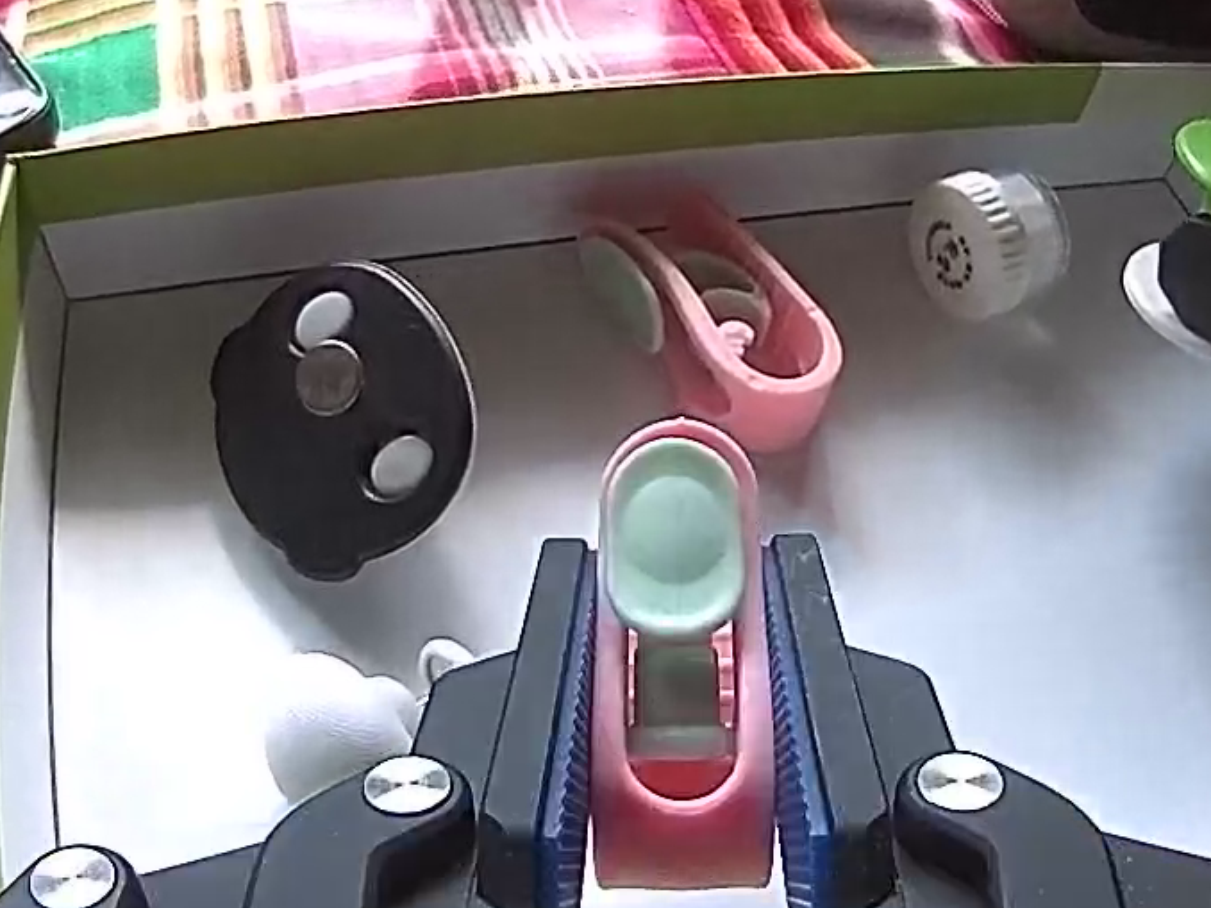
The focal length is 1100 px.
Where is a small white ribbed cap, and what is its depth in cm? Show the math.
Position in the image: (988, 240)
Edges: (966, 172), (1012, 311)
Apparent size = √((1012 - 966)² + (311 - 172)²) = 146 px
True size ≈ 2.6 cm
Distance = focal length × true size / apparent size = 1100 × 2.6 / 146 = 19.6 cm
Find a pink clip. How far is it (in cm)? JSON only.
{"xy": [676, 687], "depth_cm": 10.0}
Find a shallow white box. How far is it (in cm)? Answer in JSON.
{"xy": [1033, 562], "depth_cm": 17.1}
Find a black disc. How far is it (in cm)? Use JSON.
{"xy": [345, 419], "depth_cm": 15.0}
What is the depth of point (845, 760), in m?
0.08
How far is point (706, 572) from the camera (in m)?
0.11
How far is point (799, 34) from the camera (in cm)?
26.2
